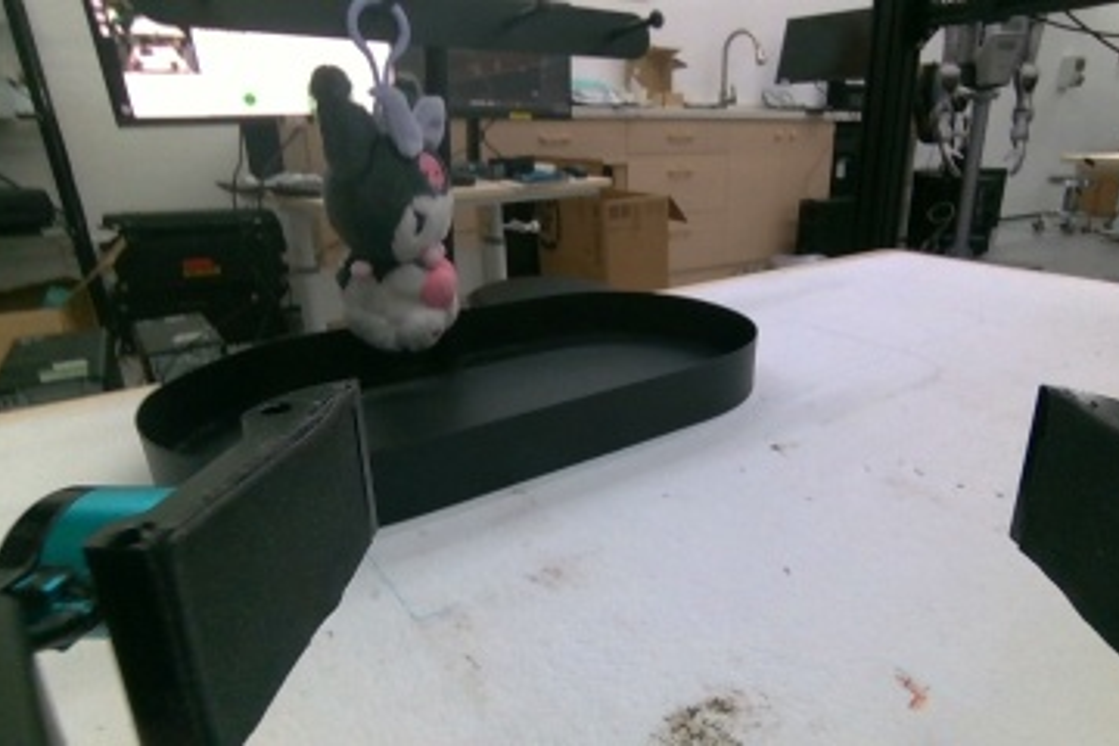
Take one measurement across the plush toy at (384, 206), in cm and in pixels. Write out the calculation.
Physical span: about 5.6 cm
Edges: (329, 213), (452, 198)
Apparent span = sqrt((452 - 329)^2 + (213 - 198)^2) = 124 px
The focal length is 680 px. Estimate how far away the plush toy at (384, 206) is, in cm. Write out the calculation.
Distance = focal length * physical span / apparent span = 680 * 5.6 / 124 = 30.7 cm
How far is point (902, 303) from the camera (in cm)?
57.0
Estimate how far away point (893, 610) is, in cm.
19.9
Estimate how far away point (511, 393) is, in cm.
36.1
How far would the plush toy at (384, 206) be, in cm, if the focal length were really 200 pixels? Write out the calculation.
Distance = focal length * physical span / apparent span = 200 * 5.6 / 124 = 9.0 cm
